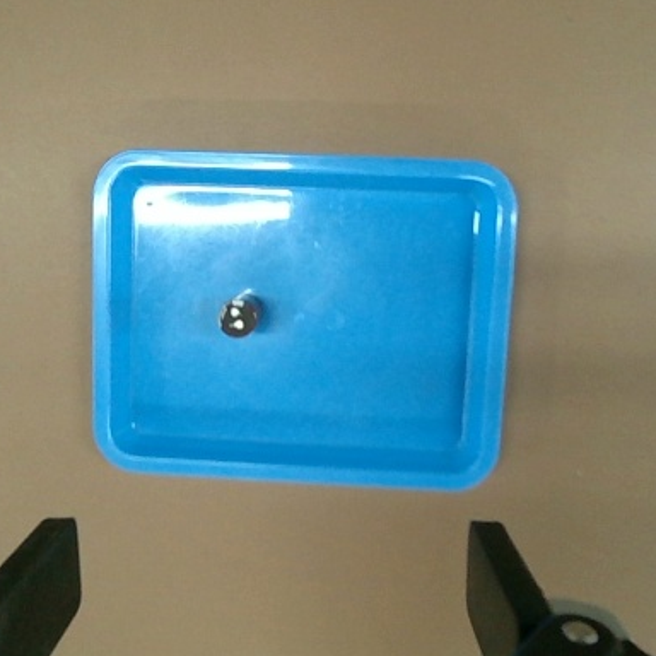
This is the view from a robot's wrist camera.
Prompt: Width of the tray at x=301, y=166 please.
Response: 34.0 cm

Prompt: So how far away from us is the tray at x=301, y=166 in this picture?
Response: 51.7 cm

